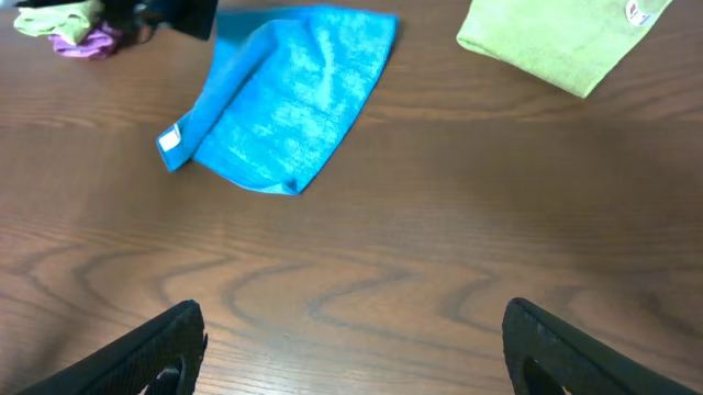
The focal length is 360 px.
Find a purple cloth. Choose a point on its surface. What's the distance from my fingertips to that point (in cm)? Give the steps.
Where the fingertips would meet: pixel (347, 326), depth ≈ 9.5 cm
Purple cloth: pixel (96, 47), depth ≈ 55.3 cm
Forward = object depth − fingertip depth = 55.3 − 9.5 = 45.8 cm
Right of the fingertips ≈ -39.5 cm
Down from the fingertips ≈ -26.7 cm
Straight-line distance = √(forward² + right² + down²) = √(45.8² + (-39.5)² + (-26.7)²) = 66.1 cm
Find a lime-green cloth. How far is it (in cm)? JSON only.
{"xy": [67, 20], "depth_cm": 51.9}
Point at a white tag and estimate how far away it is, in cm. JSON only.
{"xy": [169, 140], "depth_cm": 45.9}
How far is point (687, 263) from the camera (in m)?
0.318
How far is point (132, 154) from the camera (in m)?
0.498
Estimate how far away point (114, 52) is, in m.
0.591
